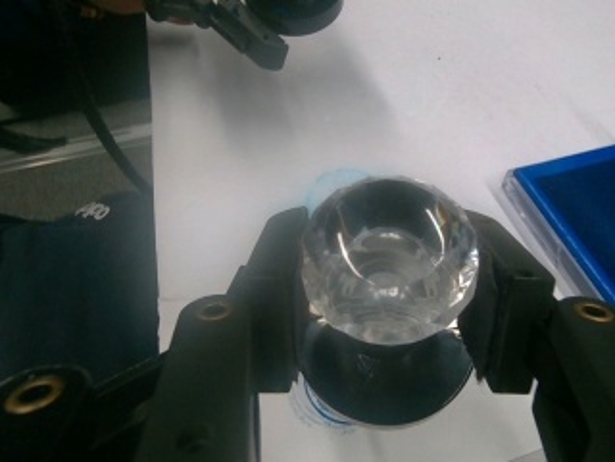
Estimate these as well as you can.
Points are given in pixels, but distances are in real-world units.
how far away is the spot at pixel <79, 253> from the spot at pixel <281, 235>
The actual distance between the spot at pixel <281, 235> and the spot at pixel <79, 253> is close to 21.5 cm.
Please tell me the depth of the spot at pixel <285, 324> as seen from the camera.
The camera sees the spot at pixel <285, 324> at a depth of 7.7 cm.
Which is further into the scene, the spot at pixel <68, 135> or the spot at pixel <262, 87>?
Of the spot at pixel <68, 135> and the spot at pixel <262, 87>, the camera is farther from the spot at pixel <68, 135>.
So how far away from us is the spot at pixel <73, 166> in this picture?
The distance from the camera to the spot at pixel <73, 166> is 120.2 cm.
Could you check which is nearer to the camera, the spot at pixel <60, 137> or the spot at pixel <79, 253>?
Comparing how far the spot at pixel <60, 137> and the spot at pixel <79, 253> are from the camera, the nearer is the spot at pixel <79, 253>.
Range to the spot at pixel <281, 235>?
From where the picture was taken, the spot at pixel <281, 235> is about 9.2 cm away.
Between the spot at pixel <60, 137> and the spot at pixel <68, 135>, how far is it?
Measured in 3D, the distance from the spot at pixel <68, 135> to the spot at pixel <60, 137> is 2.1 cm.
